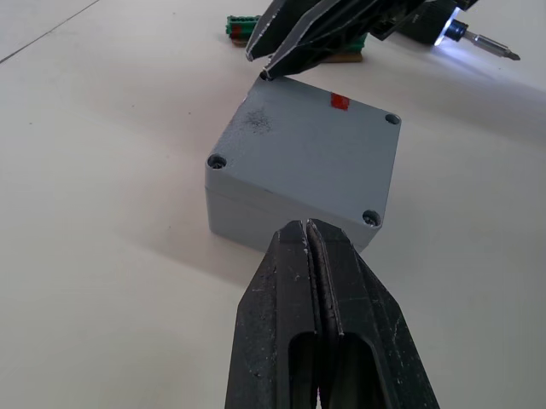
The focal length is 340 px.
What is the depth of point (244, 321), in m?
0.062
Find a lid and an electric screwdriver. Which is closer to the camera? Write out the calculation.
Lid: pixel (317, 143), depth ≈ 14.6 cm
Electric screwdriver: pixel (466, 35), depth ≈ 28.7 cm
Depths: 14.6 < 28.7
Closer: lid
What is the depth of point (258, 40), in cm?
17.9
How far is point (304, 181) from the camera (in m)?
0.134
